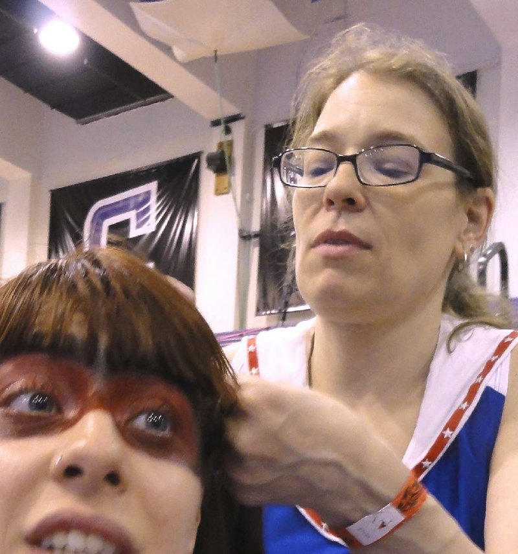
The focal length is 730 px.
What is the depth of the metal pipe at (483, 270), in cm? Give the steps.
Endpoints: (502, 242), (502, 296)
Real size ≈ 12.1 cm
Size in pixels = 296 − 242 = 54 px
Depth = focal length × real size ÷ size in pixels = 730 × 12.1 ÷ 54 = 163.6 cm
